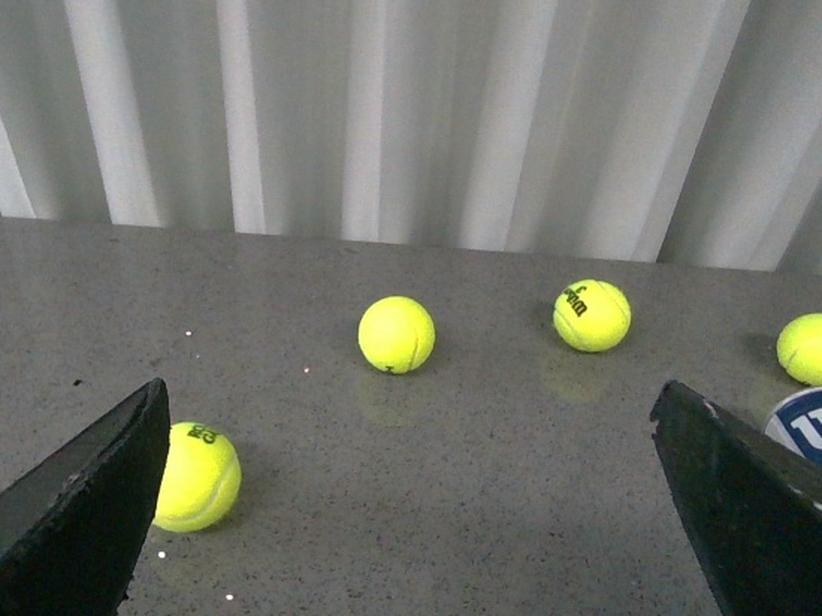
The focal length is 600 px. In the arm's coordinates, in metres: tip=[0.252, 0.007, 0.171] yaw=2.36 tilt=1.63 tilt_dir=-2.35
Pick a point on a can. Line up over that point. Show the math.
Can: at (800, 420)
Where the gripper would land: below the picture
Offset right in the picture ≈ 0.274 m
Offset up in the picture ≈ 0.207 m
Picture right, in the arm's axes = (cos(yaw), sin(yaw)) = (cos(2.36), sin(2.36)) = (-0.710, 0.704)
Picture up, in the arm's axes = (-sin(yaw), cos(yaw)) = (-0.704, -0.710)
Move = offset right × picture right + offset up × picture up = 0.274 × (-0.710, 0.704) + 0.207 × (-0.704, -0.710) = (-0.340, 0.046) m
Target = tip + move = (0.252, 0.007) + (-0.340, 0.046) = (-0.088, 0.053) m
Distance to move = √((-0.340)² + 0.046²) = 0.343 m
Lined up before the move (within 0.02 m)? 0.343 ≥ 0.02, so no
